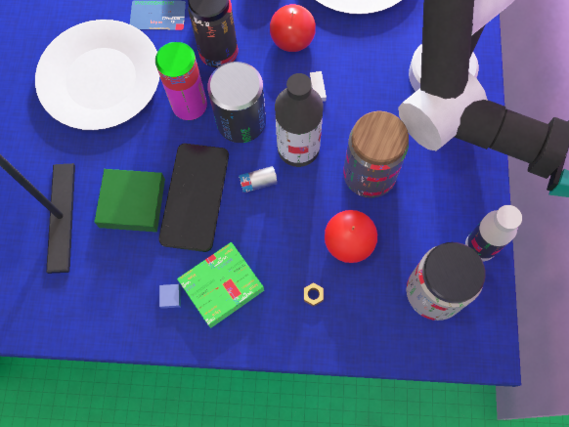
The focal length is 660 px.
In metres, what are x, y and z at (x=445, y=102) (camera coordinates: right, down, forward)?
(0.193, -0.134, 0.789)

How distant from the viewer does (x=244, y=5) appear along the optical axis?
1.043m

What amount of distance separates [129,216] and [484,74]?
56.6cm

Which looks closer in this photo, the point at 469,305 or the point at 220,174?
the point at 469,305

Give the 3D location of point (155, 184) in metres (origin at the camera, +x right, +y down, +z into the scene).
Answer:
(-0.180, -0.041, 0.918)

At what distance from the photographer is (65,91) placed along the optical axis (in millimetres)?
993

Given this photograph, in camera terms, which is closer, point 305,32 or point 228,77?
point 228,77

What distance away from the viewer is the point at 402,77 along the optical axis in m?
0.996

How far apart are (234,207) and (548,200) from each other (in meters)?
0.742

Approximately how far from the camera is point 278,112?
0.834 meters

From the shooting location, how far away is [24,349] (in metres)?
0.874

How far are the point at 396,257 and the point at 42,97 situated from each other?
1.867ft

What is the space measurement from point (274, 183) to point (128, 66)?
30.0 centimetres

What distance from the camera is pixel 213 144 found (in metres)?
0.966

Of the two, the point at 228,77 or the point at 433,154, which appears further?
the point at 433,154

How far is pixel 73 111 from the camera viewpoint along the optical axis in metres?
0.975

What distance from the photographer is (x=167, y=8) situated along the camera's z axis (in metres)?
1.042
